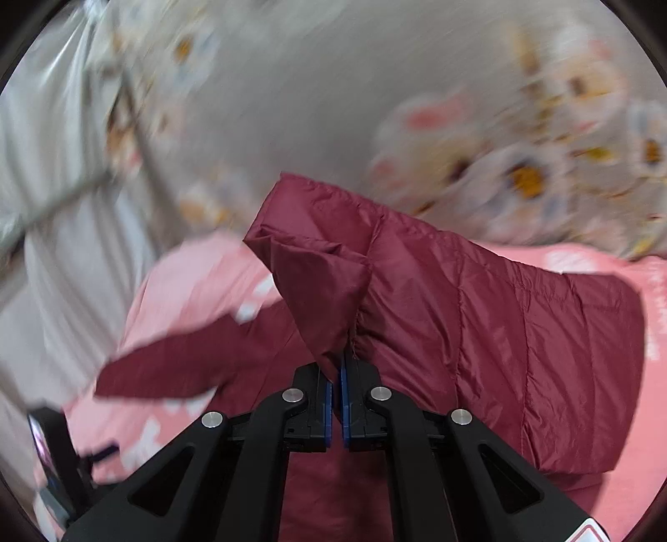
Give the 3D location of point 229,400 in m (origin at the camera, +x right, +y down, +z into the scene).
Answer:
(-0.148, 0.168, 0.309)

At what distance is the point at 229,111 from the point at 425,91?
1.065 feet

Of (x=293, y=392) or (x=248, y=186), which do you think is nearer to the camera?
(x=293, y=392)

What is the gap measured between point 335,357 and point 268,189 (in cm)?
45.1

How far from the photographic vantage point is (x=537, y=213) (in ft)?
1.05

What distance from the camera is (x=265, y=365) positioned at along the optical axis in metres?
0.35

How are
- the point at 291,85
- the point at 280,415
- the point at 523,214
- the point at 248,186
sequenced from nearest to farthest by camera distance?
the point at 280,415, the point at 291,85, the point at 523,214, the point at 248,186

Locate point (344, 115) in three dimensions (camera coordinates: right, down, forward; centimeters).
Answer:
(1.3, -22.9, 30.8)

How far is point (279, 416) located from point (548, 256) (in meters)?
0.49

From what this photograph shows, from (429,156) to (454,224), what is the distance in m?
0.14

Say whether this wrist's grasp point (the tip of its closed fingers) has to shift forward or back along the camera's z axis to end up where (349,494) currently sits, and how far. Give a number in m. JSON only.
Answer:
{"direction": "forward", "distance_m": 0.050}

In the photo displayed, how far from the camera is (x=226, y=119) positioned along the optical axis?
0.37 meters

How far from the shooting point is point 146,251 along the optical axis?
61.9 centimetres

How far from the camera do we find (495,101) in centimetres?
22.6

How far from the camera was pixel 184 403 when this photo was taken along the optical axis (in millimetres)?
331

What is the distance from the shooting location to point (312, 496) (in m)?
0.18

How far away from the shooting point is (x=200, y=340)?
0.42 m

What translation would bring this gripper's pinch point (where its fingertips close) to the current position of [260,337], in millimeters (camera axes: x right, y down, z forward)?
(-123, 58, 272)

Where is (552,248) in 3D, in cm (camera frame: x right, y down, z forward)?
(39.9, -5.8, 34.6)

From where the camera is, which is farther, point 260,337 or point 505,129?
point 260,337

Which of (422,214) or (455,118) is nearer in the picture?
(455,118)

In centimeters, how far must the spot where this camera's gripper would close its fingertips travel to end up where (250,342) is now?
30.9

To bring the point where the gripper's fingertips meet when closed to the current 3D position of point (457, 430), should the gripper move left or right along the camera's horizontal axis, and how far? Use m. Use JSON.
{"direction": "right", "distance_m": 0.033}

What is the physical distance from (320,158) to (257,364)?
331mm

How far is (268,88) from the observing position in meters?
0.30

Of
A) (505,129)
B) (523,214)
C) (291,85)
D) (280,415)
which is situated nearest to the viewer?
(280,415)

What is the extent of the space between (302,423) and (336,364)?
2.8cm
